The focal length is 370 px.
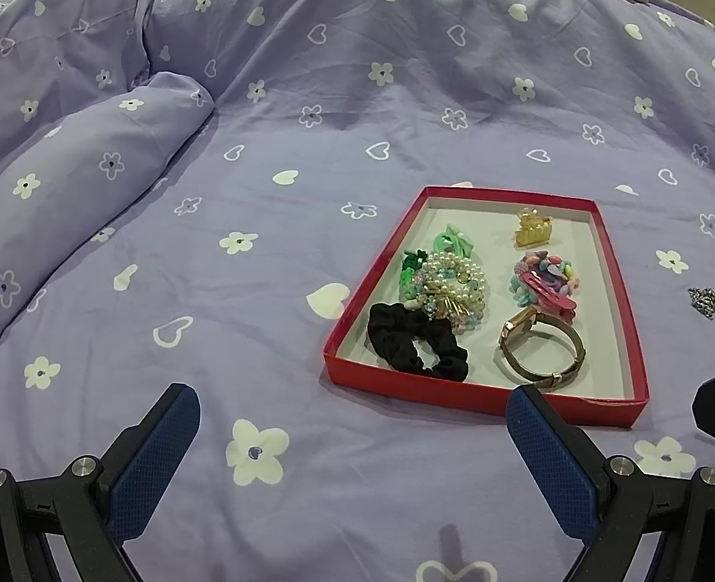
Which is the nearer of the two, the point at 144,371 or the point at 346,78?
the point at 144,371

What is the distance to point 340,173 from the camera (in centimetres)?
50.0

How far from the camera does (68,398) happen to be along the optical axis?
22.9 centimetres

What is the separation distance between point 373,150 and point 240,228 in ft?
0.786

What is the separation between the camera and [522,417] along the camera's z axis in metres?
0.099

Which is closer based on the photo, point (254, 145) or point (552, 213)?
point (552, 213)

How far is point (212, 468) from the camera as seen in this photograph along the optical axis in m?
0.193

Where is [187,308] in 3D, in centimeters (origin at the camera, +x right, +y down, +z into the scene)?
(-15.5, 1.7, 31.2)

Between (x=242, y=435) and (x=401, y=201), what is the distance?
33.2 centimetres

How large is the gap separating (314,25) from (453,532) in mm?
693

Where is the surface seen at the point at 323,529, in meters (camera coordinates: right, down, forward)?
(-0.017, 0.123, 0.162)

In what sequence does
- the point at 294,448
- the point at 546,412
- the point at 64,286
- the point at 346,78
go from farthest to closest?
the point at 346,78 → the point at 64,286 → the point at 294,448 → the point at 546,412

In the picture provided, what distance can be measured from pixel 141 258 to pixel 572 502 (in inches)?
17.77

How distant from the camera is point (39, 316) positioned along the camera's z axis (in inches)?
12.03

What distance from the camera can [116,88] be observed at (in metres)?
0.600

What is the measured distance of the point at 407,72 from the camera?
526 mm

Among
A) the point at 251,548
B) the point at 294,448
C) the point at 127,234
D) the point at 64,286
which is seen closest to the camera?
the point at 251,548

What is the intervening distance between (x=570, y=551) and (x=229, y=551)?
0.572 feet

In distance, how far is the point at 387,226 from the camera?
15.70 inches

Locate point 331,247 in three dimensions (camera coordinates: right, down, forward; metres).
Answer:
(-0.026, -0.044, 0.373)

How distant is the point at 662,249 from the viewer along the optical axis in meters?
0.313

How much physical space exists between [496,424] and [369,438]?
0.076m

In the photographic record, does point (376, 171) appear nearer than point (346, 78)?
Yes
